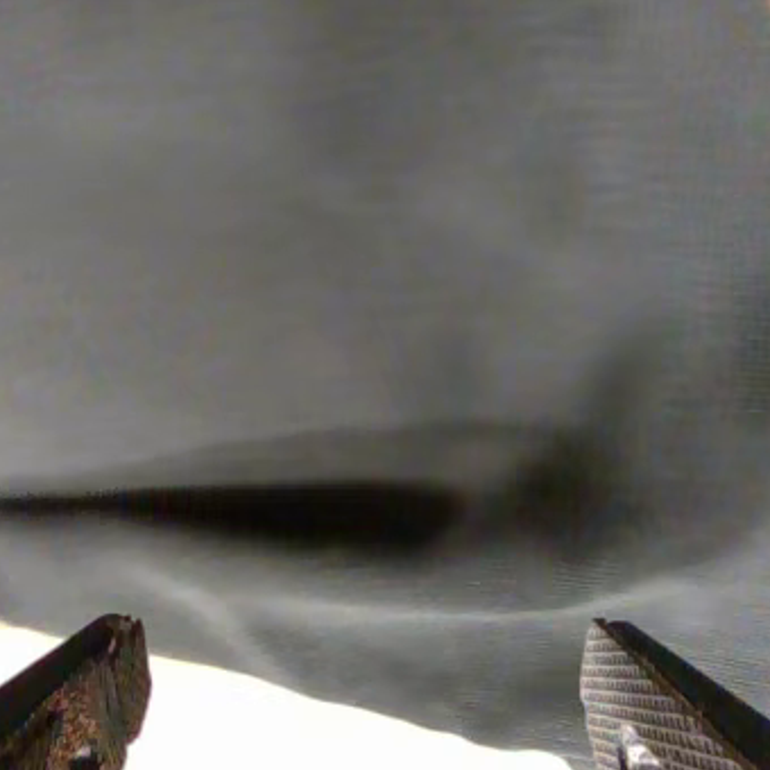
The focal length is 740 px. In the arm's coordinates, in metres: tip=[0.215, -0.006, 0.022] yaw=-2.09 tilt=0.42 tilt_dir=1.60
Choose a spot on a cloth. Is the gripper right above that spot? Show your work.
Cloth: at (234, 272)
Spot straight below the gripper: (440, 473)
Gap right in the image ~ -0.035 m
Gap up in the image ~ 0.031 m
Image right, in the arm's axes = (cos(yaw), sin(yaw)) = (cos(-2.09), sin(-2.09)) = (-0.496, -0.868)
Image up, in the arm's axes = (-sin(yaw), cos(yaw)) = (0.868, -0.496)
Move = gap right * image right + gap up * image up = -0.035 * (-0.496, -0.868) + 0.031 * (0.868, -0.496) = (0.044, 0.015) m
Goal = tip + move = (0.215, -0.006) + (0.044, 0.015) = (0.259, 0.009) m
Length of the move = sqrt(0.044**2 + 0.015**2) = 0.046 m
Lined up (within 0.02 m)? 0.046 >= 0.02, so no
